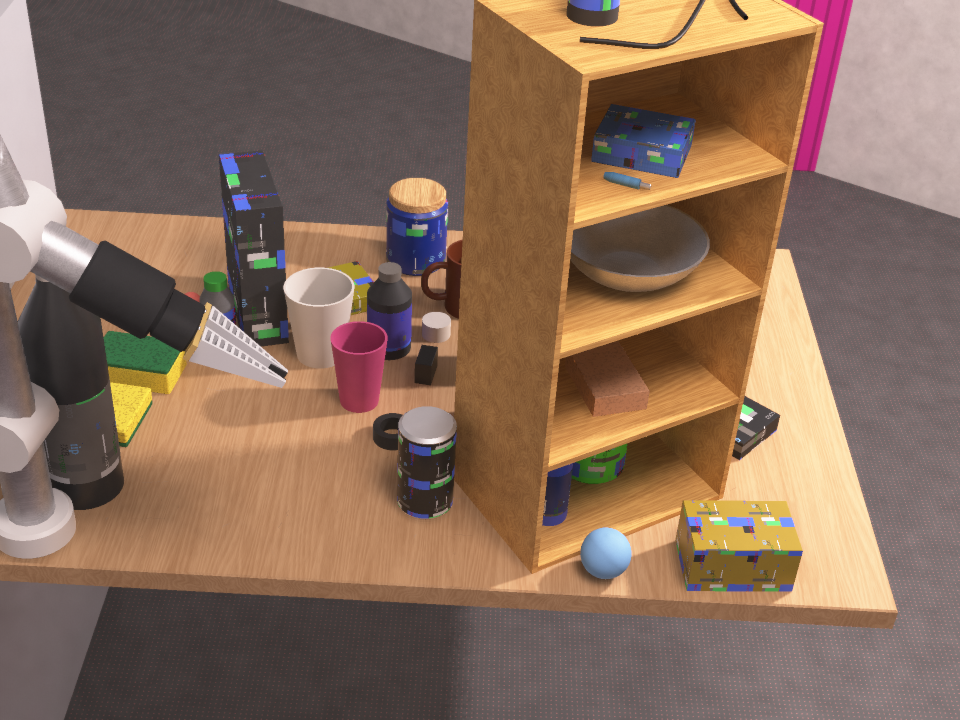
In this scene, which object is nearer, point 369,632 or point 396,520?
point 396,520

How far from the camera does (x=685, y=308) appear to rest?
54.93 inches

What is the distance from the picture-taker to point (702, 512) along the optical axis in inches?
59.02

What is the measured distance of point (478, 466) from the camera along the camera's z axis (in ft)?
5.071

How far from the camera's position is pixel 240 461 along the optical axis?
1627 mm

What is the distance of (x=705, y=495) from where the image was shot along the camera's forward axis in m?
1.608

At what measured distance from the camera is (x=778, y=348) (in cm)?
187.2

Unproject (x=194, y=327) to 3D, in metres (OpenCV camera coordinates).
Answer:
(-0.267, -0.030, 1.254)

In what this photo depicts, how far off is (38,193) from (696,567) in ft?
2.567

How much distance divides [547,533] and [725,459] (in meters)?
0.229

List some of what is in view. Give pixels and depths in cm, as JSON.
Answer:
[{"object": "block", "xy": [426, 365], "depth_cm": 174.6}, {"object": "bowl", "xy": [640, 249], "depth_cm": 147.5}]

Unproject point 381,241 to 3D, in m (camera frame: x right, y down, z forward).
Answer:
(-0.150, -0.181, 2.047)

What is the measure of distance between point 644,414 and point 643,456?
0.599ft

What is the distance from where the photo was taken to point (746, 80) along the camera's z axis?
1.363m

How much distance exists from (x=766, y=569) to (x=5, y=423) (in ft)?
2.703

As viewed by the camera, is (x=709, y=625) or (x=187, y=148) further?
(x=187, y=148)

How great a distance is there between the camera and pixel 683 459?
1656mm

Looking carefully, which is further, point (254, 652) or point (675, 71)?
point (254, 652)
